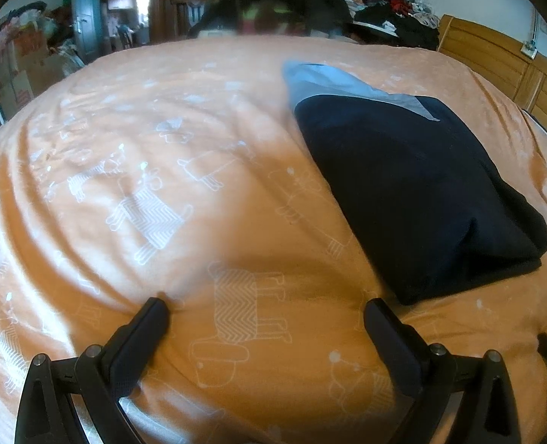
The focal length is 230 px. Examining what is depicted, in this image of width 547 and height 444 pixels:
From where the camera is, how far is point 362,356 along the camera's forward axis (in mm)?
84

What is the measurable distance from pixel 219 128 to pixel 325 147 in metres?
0.10

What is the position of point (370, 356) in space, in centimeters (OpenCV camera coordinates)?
(4.3, 5.9, 8.4)

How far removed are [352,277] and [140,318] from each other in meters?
0.10

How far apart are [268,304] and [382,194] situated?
8.4cm

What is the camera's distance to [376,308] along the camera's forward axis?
0.289 ft

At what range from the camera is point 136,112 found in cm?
22.1

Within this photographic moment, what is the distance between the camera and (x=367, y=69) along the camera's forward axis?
1.530ft

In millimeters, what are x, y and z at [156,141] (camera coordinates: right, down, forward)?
(-100, -70, 174)

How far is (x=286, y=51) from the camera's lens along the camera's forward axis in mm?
513

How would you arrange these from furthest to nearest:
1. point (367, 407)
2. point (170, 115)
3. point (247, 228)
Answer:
point (170, 115) > point (247, 228) > point (367, 407)

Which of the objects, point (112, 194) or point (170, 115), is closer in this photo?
point (112, 194)

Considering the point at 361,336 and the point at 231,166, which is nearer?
the point at 361,336

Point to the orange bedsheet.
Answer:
[155,194]

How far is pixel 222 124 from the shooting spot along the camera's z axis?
19.7 centimetres

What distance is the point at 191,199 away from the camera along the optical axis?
13.4cm

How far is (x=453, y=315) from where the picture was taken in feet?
0.30

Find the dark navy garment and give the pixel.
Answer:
(417, 187)

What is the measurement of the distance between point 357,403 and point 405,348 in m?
0.03
